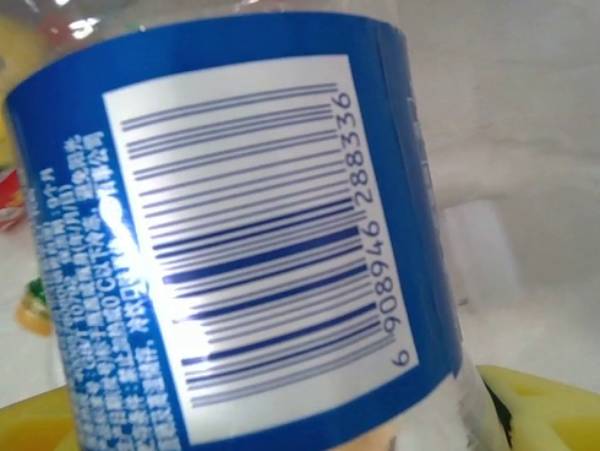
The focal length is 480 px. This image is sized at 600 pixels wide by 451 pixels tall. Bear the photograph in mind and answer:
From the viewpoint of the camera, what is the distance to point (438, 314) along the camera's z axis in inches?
2.61

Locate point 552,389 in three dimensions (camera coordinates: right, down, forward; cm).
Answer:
(4.1, 2.7, 7.8)

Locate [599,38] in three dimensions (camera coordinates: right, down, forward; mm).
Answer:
(136, -85, 213)

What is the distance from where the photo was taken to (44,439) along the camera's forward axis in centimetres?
7.2

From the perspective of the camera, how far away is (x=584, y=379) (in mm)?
185

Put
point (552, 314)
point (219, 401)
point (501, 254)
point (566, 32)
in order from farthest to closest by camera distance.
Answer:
1. point (566, 32)
2. point (552, 314)
3. point (501, 254)
4. point (219, 401)

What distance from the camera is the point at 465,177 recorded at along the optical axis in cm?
22.3

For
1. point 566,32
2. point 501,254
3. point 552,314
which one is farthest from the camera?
point 566,32

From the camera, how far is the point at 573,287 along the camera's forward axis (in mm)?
194

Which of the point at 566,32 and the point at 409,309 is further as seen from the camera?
the point at 566,32

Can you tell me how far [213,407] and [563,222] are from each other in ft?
0.634

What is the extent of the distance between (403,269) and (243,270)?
0.071 ft

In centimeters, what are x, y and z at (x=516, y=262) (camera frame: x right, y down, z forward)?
(9.3, 1.6, 20.6)

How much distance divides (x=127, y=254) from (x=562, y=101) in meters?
0.219

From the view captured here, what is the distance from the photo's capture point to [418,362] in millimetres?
61

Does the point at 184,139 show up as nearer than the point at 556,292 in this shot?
Yes

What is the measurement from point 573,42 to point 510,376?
7.74 inches

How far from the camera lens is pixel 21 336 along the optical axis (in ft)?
1.057

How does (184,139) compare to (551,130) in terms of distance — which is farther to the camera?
(551,130)

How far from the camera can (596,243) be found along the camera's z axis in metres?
0.194

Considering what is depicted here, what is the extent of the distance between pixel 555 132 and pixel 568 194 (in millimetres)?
29

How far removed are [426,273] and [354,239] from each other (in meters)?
0.014

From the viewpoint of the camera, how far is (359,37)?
0.202ft
